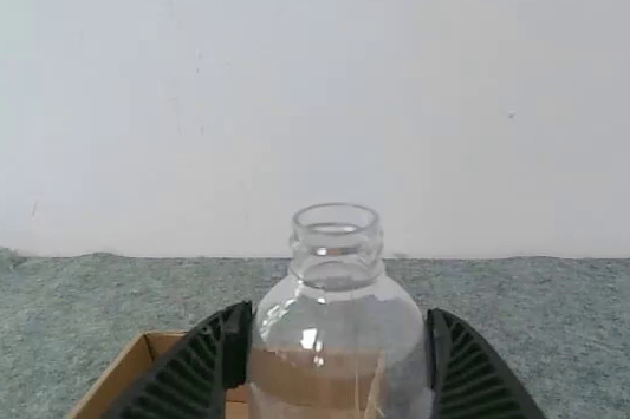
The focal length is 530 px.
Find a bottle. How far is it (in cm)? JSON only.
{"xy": [342, 395], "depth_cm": 11.1}
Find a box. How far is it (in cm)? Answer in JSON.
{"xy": [147, 346], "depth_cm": 33.4}
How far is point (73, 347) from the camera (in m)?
0.417
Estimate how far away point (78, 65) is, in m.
0.477
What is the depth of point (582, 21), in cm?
40.5
